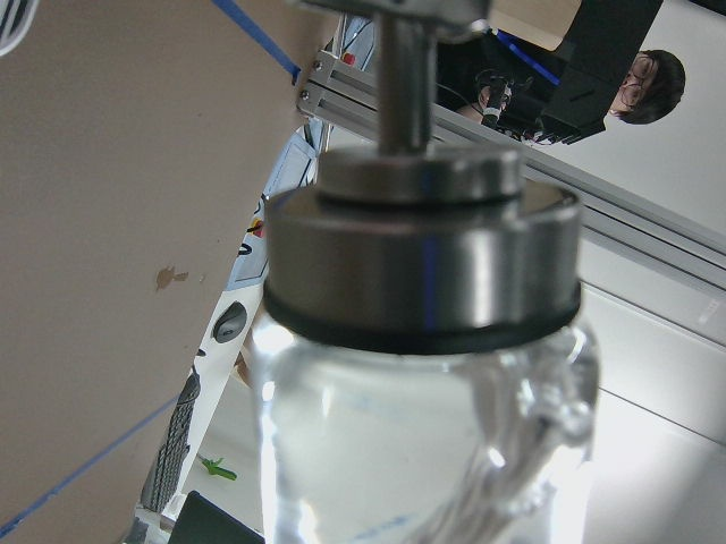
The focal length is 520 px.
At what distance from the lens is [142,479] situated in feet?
2.15

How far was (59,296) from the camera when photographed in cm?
31.2

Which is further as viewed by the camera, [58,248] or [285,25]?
[285,25]

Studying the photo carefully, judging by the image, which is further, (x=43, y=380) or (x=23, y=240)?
(x=43, y=380)

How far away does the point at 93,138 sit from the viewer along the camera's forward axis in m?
0.28

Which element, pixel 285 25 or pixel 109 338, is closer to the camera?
pixel 109 338

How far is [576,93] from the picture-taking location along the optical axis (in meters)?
1.11

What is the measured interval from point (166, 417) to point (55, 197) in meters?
0.43

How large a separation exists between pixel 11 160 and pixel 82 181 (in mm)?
54

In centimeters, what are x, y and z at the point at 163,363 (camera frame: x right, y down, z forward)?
(-20.6, 9.6, 53.9)

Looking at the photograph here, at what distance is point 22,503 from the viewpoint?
0.38m

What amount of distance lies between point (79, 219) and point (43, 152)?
0.06 meters

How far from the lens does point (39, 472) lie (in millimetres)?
386

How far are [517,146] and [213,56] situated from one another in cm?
31.6

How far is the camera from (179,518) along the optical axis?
31.97 inches

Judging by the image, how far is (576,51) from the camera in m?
1.11

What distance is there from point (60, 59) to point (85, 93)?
0.082 ft

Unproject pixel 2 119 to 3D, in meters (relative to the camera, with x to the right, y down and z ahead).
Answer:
(-0.150, -0.063, 0.217)

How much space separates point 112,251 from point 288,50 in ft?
0.82

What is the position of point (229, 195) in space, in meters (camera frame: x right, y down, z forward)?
(-0.129, -0.072, 0.502)

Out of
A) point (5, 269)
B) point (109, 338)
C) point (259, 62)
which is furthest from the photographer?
point (259, 62)

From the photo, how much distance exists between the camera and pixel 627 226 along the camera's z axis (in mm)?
535

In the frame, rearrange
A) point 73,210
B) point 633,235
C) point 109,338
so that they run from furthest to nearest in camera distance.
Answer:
point 633,235 > point 109,338 > point 73,210
